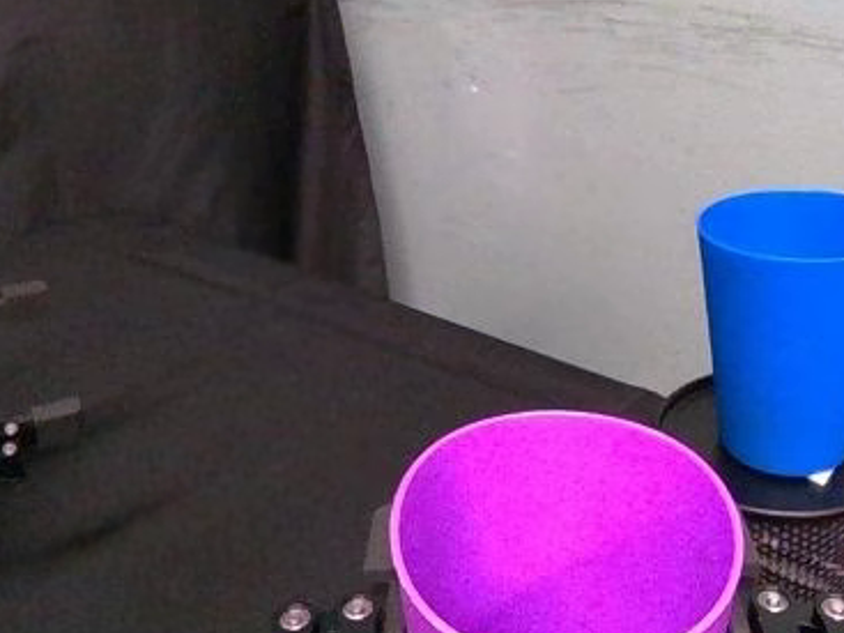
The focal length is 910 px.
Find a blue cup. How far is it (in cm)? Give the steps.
Position in the image: (771, 383)
Endpoints: (801, 192), (801, 475)
Size in pixels = 475 - 192 = 283 px
True size ≈ 9.6 cm
Distance from the camera = focal length * true size / size in pixels = 910 * 9.6 / 283 = 30.9 cm
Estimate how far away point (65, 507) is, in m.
0.462
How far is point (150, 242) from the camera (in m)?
0.783
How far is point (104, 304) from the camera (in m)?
0.678
